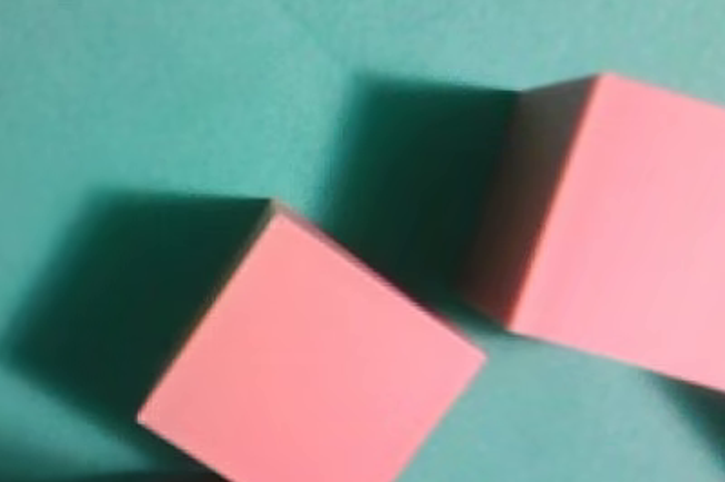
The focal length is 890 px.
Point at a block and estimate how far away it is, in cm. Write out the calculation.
Location: (653, 212)
Endpoints: (606, 355), (686, 99)
Apparent span = sqrt((686 - 606)^2 + (355 - 99)^2) = 268 px
Real span: about 3.0 cm
Depth = focal length * real span / apparent span = 890 * 3.0 / 268 = 10.0 cm
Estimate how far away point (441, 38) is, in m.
0.127
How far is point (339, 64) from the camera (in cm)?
12.8
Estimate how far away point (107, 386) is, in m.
0.136
